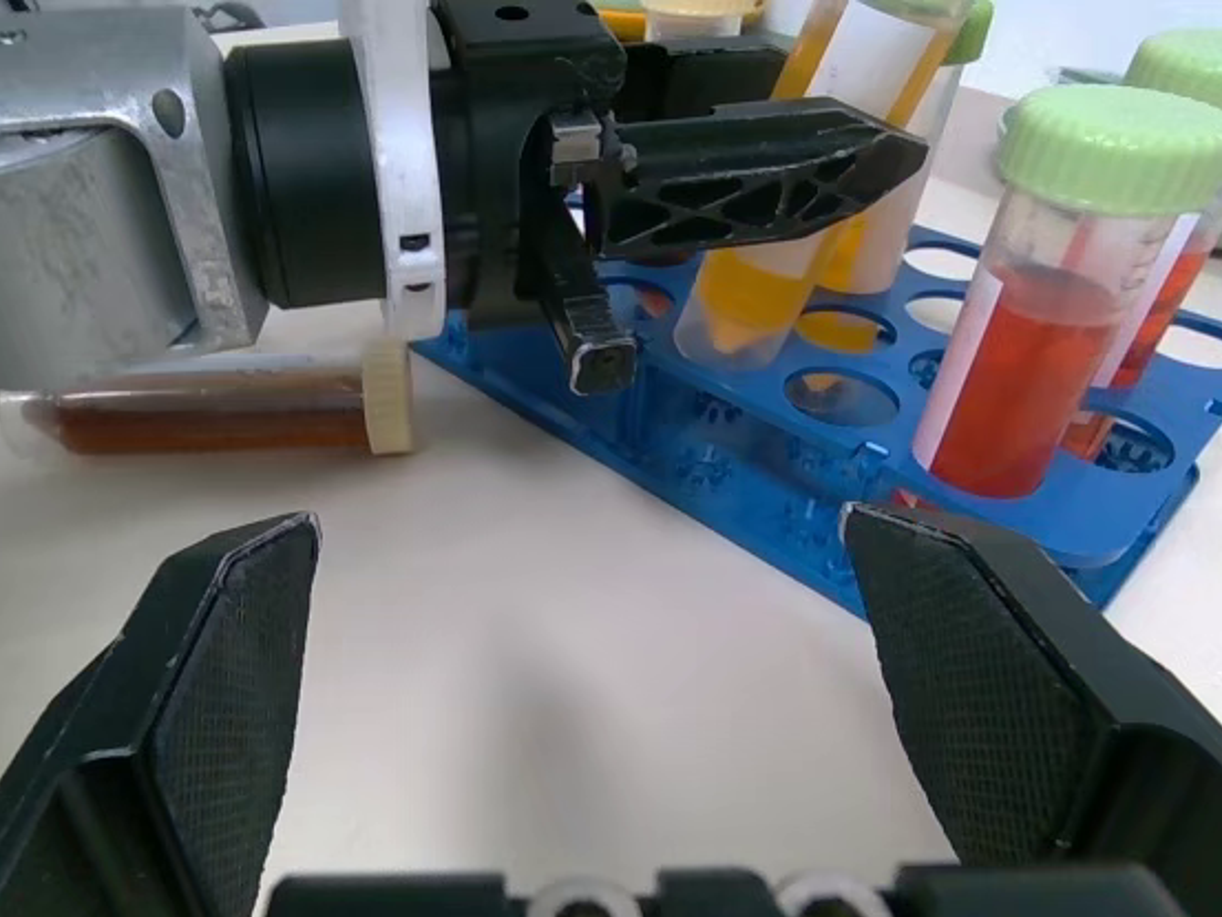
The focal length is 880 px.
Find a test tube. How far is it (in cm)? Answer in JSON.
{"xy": [1105, 164], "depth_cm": 13.5}
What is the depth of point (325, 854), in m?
0.159
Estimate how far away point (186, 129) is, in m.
0.137
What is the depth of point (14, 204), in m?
0.131
